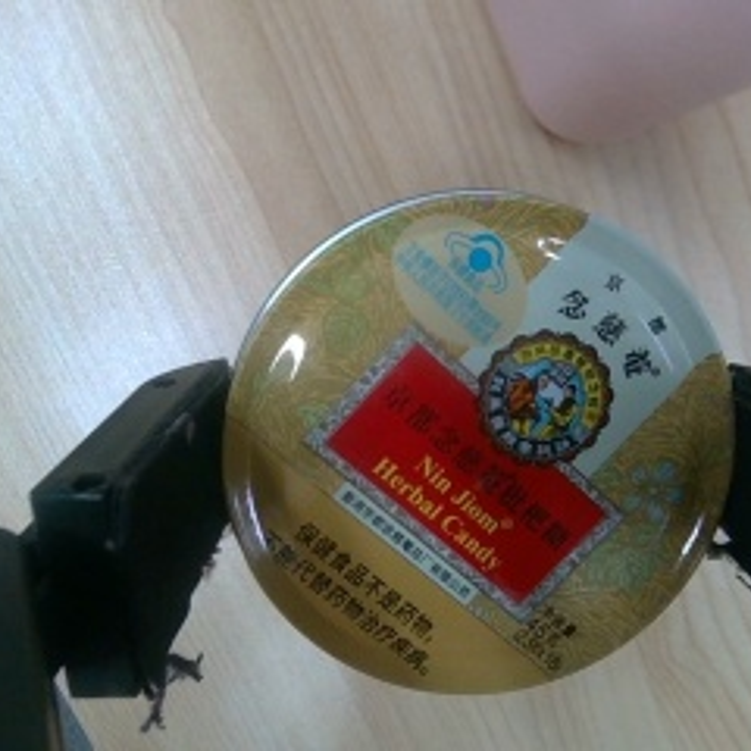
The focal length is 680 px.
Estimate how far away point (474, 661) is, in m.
0.089
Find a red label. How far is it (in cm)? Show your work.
Location: (508, 511)
Edge pixels: (369, 390), (562, 564)
Size in pixels = sqrt((562 - 369)^2 + (564 - 390)^2) = 260 px
Actual size ≈ 3.3 cm
Distance = focal length * actual size / size in pixels = 680 * 3.3 / 260 = 8.6 cm
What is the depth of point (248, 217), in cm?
19.3
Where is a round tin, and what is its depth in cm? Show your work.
Location: (480, 430)
Edge pixels: (226, 441), (730, 441)
Size in pixels = 730 - 226 = 504 px
Actual size ≈ 6.4 cm
Distance = focal length * actual size / size in pixels = 680 * 6.4 / 504 = 8.6 cm
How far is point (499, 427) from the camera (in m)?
0.084
